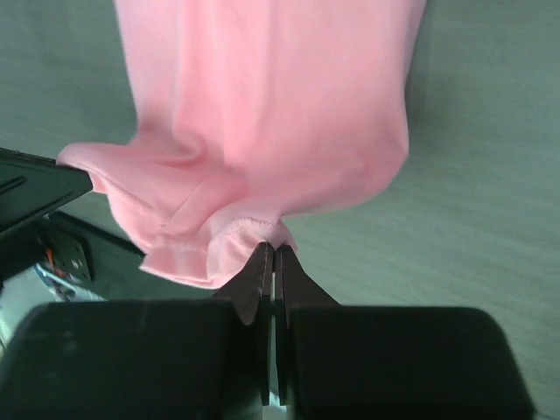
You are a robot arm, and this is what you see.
How far is the spot at pixel (292, 146) from where the picture was taken, in cm? 21.4 centimeters
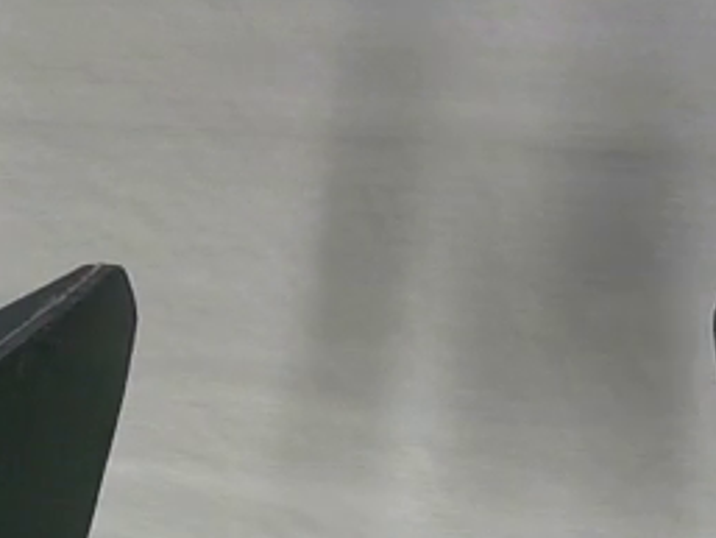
How far is the spot at pixel (516, 280) from where the picture was taken, in cm? 22.9 centimeters
